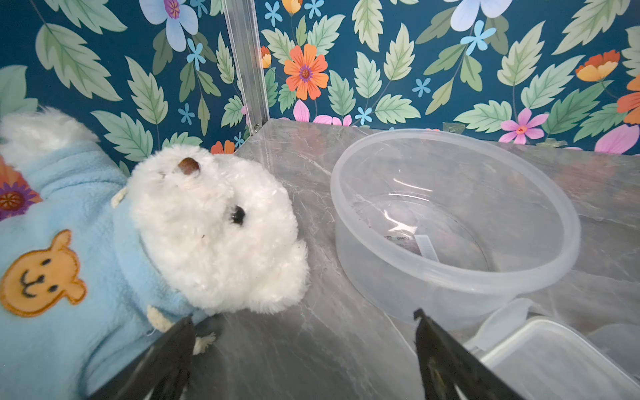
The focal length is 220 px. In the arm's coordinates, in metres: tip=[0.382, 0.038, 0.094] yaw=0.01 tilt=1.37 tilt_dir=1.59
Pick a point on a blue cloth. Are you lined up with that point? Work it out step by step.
Blue cloth: pixel (65, 350)
Going straight down, the gripper lands at: (313, 387)
Offset right in the picture: about -0.124 m
Offset up in the picture: about 0.000 m
Picture right, in the arm's axes = (cos(yaw), sin(yaw)) = (cos(0.01), sin(0.01)) = (1.000, 0.010)
Picture up, in the arm's axes = (-sin(yaw), cos(yaw)) = (-0.010, 1.000)
Move = offset right * picture right + offset up * picture up = -0.124 * (1.000, 0.010) + 0.000 * (-0.010, 1.000) = (-0.124, -0.001) m
New position = tip + move = (0.382, 0.038) + (-0.124, -0.001) = (0.258, 0.037) m
Length of the move = sqrt((-0.124)^2 + (-0.001)^2) = 0.124 m
Lined up (within 0.02 m)? 0.124 >= 0.02, so no
